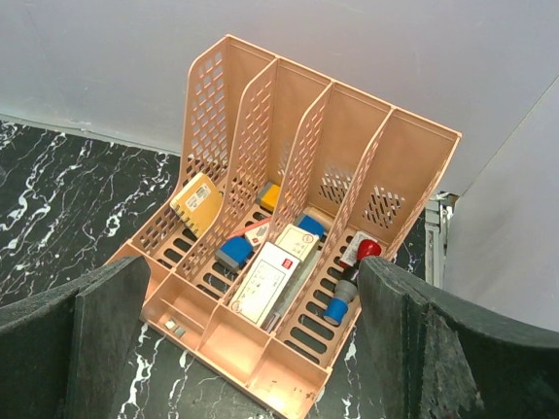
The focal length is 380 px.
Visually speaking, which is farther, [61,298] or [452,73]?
[452,73]

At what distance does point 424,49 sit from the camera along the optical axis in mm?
529

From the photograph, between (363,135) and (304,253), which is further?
(304,253)

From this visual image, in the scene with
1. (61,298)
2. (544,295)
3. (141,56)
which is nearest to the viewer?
(61,298)

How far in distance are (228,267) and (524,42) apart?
1.662 ft

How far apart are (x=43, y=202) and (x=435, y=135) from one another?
0.64m

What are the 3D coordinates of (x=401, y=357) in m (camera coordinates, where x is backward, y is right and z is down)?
(-0.107, 0.034, 0.042)

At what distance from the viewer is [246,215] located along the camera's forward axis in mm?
669

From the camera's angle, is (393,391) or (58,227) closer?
(393,391)

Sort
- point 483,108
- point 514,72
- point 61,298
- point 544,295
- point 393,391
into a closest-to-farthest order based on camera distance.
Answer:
1. point 61,298
2. point 393,391
3. point 544,295
4. point 514,72
5. point 483,108

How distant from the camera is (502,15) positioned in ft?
1.56

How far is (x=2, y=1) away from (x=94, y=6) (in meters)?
0.16

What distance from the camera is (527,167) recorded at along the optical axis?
1.699ft

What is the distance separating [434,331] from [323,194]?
0.56m

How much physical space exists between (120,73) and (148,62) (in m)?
0.07

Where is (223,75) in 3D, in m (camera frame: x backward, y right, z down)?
(-0.545, -0.080, -0.190)

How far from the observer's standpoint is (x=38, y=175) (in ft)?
2.27

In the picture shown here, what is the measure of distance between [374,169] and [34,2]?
1.902 feet

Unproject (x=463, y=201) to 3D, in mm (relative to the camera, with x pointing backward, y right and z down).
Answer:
(-700, 333, -14)

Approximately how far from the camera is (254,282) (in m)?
0.52

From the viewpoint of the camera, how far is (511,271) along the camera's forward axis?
47.8 centimetres

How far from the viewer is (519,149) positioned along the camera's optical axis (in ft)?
1.82

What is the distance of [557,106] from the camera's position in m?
0.49
